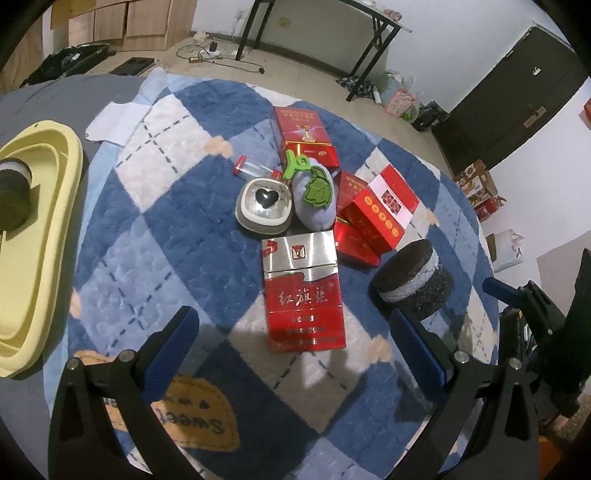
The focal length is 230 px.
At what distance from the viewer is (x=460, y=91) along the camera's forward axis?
4.256ft

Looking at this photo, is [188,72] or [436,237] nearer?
[436,237]

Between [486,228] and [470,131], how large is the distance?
2.980 feet

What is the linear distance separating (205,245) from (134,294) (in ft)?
0.24

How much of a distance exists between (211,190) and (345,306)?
0.16 m

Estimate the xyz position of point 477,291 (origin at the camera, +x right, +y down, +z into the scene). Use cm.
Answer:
(30.2, 7.6, 27.9)

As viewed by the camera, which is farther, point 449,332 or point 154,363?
point 449,332

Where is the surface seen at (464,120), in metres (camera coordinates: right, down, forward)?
(1.531, -1.113, 1.378)

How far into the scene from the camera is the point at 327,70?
1.43 m

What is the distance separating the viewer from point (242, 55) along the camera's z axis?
1161 mm

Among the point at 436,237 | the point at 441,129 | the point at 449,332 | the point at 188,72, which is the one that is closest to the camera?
the point at 449,332

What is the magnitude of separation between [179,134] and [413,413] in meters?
0.41

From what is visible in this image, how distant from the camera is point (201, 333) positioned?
158mm

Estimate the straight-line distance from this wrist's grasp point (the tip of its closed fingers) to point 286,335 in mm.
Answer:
43

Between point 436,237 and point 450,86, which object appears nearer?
point 436,237

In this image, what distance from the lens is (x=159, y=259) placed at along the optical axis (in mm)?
164

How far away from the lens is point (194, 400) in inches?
5.35

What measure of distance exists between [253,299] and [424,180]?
0.32 metres

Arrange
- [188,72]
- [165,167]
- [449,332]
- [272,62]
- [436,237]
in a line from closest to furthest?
[165,167], [449,332], [436,237], [188,72], [272,62]

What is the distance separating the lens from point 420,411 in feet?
0.61

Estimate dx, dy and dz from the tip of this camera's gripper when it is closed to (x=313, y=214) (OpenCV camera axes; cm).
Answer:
(1.5, -5.7, 3.4)

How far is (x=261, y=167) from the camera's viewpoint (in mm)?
215

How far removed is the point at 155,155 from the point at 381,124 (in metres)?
1.58

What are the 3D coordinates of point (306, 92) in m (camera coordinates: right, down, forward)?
(0.081, -0.942, 1.184)

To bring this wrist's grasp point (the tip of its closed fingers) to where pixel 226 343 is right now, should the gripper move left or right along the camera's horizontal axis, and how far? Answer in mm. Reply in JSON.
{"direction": "left", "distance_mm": 52}

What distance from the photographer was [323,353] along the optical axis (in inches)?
7.24

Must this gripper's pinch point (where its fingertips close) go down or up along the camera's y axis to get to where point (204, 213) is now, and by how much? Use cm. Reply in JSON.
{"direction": "up", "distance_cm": 6.2}
